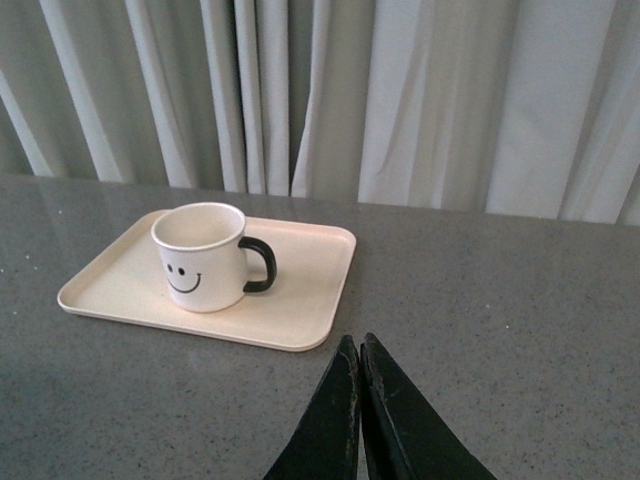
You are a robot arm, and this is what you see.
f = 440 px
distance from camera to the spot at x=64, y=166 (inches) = 32.2
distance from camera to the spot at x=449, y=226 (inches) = 25.0
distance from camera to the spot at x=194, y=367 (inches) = 16.1
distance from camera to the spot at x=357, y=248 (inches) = 23.0
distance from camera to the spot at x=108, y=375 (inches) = 15.8
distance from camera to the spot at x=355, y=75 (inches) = 23.7
